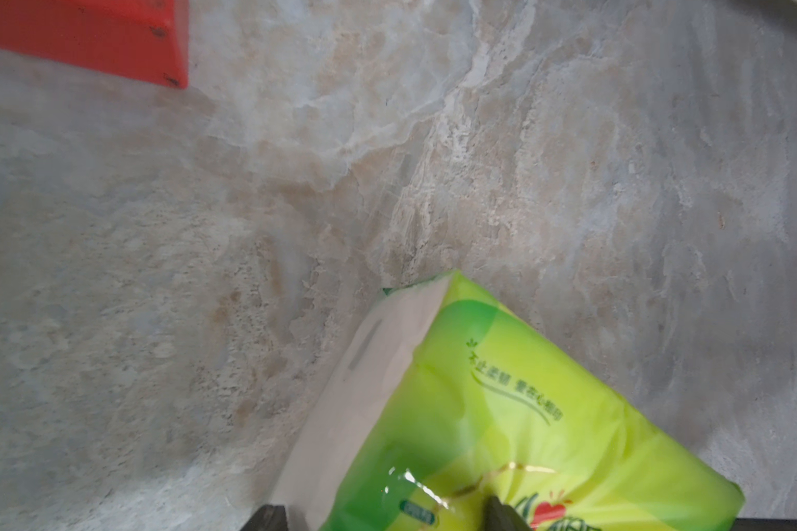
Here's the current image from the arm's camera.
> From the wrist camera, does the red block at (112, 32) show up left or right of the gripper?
Left.
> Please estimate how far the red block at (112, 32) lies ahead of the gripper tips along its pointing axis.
1.5 in.
